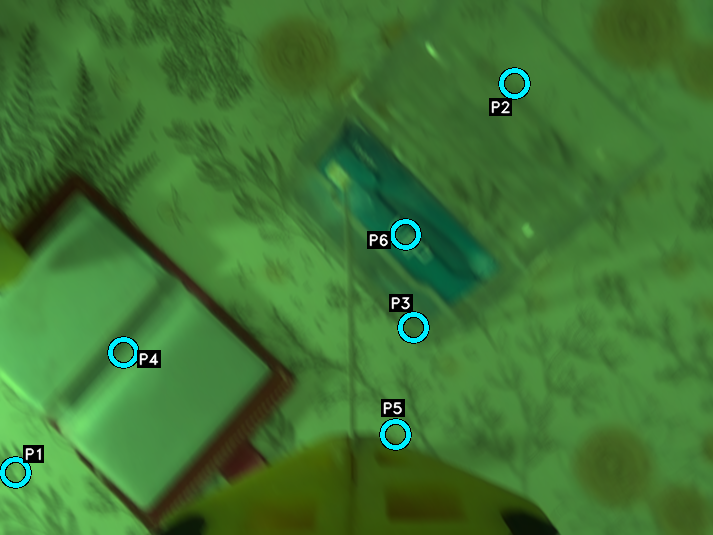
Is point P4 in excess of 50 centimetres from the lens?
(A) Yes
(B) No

B

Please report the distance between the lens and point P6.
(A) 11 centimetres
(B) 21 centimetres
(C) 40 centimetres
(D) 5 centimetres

B

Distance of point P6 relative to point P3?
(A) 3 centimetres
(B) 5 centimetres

B

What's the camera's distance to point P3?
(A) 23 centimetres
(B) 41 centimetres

A

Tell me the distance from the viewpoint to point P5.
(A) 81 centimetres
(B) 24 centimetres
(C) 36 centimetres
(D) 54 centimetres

B

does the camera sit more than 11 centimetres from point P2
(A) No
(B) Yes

B

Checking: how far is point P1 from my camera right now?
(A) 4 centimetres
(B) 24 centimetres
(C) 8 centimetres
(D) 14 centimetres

B

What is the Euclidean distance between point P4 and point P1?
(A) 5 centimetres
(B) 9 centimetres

B

